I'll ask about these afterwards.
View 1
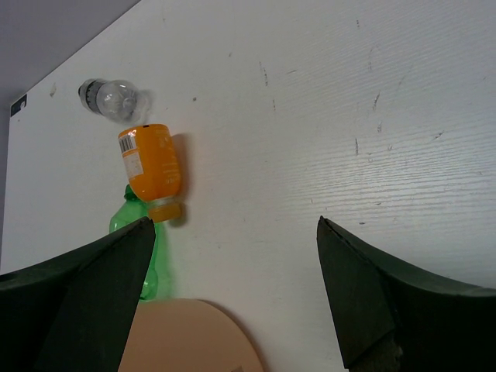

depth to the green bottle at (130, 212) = 412 mm
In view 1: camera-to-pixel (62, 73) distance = 658 mm
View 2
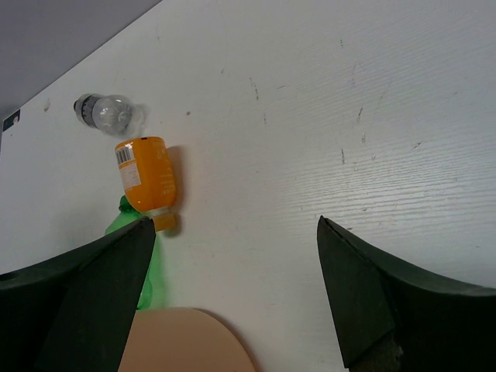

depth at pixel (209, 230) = 372 mm
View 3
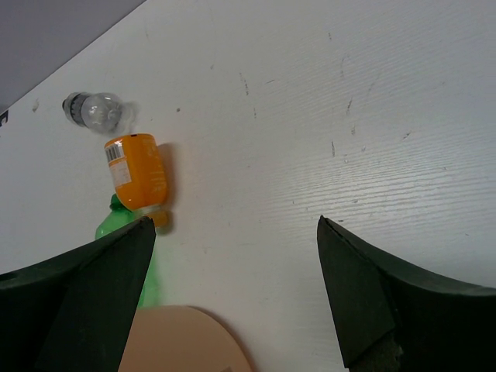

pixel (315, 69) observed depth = 309 mm
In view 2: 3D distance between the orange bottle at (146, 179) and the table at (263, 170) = 145 mm
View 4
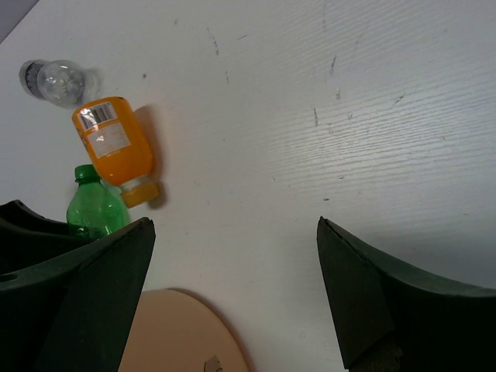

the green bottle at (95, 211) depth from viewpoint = 347 mm
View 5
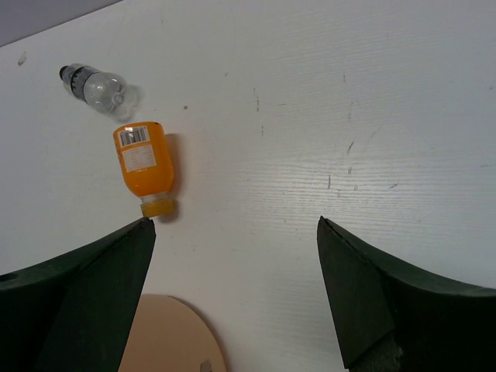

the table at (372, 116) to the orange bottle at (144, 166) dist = 268 mm
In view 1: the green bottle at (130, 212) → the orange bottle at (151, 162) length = 94 mm
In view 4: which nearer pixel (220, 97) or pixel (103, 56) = pixel (220, 97)
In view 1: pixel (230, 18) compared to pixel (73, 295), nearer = pixel (73, 295)
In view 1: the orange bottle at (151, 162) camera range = 360 mm
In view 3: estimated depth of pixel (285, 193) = 312 mm
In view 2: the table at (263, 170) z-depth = 339 mm
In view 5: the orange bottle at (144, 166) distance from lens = 373 mm
